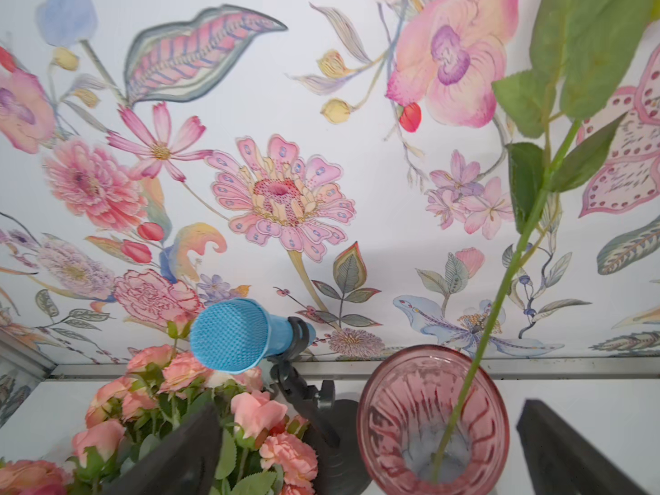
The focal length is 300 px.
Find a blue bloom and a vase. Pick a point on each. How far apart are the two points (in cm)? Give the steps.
Blue bloom: pixel (66, 18), depth ≈ 23.6 cm
Vase: pixel (410, 395), depth ≈ 23.3 cm
Offset in the image plane ≈ 38.2 cm
Depth offset = 23.6 − 23.3 = 0.3 cm
Total distance = √(offset in the image plane² + depth offset²) = √(38.2² + 0.3²) = 38.2 cm
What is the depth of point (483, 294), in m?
0.371
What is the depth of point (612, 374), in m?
0.400
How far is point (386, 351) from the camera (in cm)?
47.7
